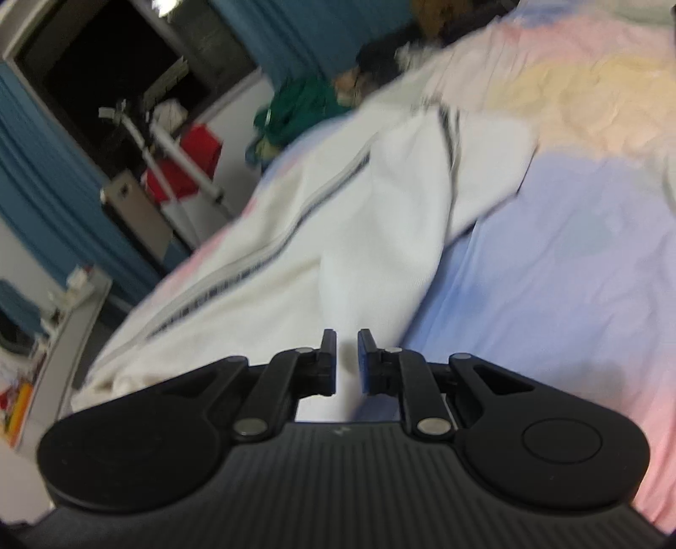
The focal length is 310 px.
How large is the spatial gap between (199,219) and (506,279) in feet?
5.825

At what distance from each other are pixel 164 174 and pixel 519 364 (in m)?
1.434

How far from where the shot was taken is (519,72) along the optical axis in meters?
0.386

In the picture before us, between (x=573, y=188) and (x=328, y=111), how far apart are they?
120.2 centimetres

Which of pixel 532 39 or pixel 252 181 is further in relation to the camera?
pixel 252 181

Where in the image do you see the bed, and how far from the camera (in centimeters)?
(571, 275), 18.2 centimeters

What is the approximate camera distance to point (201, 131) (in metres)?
1.238

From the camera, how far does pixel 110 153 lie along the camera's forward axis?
1709 mm

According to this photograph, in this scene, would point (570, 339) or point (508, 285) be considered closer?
point (570, 339)

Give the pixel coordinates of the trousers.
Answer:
(359, 237)

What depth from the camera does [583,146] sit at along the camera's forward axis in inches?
9.68

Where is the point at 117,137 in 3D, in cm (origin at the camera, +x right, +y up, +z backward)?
(-164.9, 93.3, -170.6)

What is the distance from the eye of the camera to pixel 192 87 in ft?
5.096

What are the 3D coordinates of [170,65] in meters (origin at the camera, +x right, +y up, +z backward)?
(-1.070, 1.236, -1.429)

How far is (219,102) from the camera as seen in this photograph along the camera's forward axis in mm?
1466

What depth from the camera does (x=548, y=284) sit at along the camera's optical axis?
189mm

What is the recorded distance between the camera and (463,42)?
54.9 cm

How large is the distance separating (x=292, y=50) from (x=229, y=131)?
570 millimetres

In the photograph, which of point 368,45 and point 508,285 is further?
point 368,45
